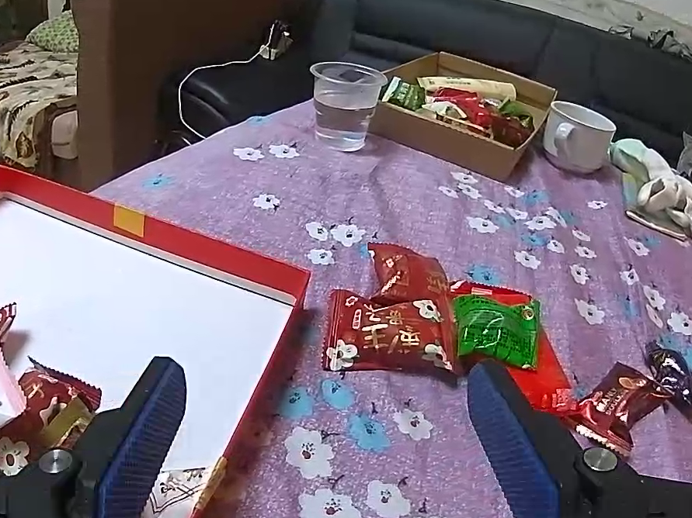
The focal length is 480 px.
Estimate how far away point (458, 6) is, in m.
1.392
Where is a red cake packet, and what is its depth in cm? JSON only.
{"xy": [365, 336], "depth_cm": 25.0}
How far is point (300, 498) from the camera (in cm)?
18.5
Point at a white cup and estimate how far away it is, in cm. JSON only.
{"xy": [576, 132], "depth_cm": 46.2}
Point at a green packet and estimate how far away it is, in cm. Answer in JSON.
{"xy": [503, 333], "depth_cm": 24.3}
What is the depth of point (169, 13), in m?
1.211
